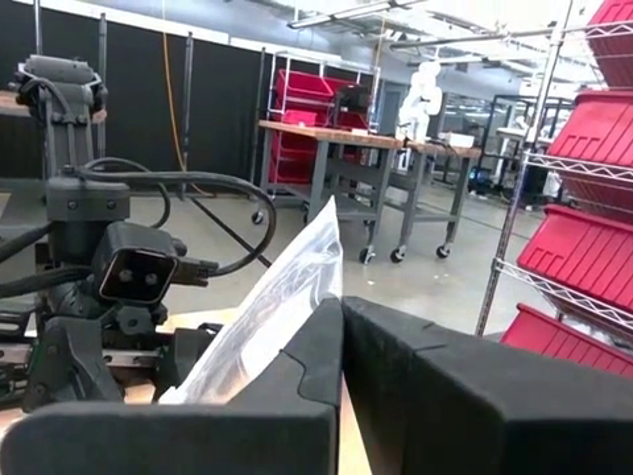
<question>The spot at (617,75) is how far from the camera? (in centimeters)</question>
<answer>Around 114.8 centimeters.</answer>
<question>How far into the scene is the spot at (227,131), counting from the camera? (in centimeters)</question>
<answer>Close to 451.6 centimeters.</answer>
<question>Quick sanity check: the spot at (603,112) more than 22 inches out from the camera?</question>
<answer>yes</answer>
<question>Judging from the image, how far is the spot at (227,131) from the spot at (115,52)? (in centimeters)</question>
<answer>It comes to 126.9 centimeters.</answer>
